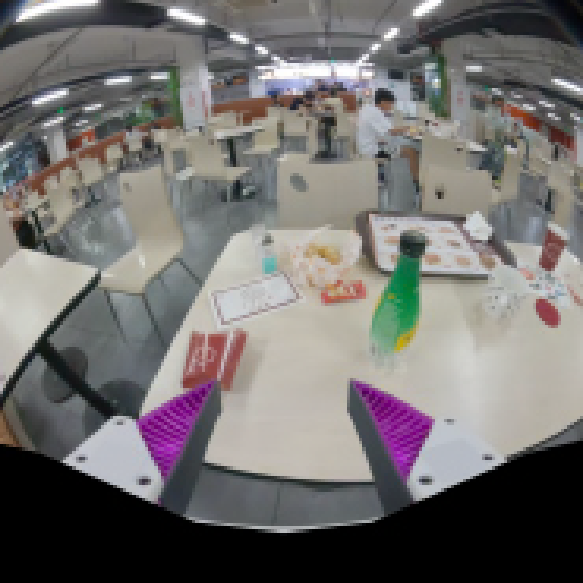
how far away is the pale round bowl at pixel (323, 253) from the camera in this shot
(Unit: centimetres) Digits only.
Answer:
54
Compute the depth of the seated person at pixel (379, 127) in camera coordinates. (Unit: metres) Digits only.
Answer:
2.03
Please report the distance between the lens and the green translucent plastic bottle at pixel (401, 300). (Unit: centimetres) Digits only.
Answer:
28
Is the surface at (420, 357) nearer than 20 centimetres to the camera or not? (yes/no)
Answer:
No.
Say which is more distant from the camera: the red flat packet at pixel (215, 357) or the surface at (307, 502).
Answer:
surface at (307, 502)
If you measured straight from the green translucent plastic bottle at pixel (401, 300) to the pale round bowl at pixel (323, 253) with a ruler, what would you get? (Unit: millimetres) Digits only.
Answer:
279
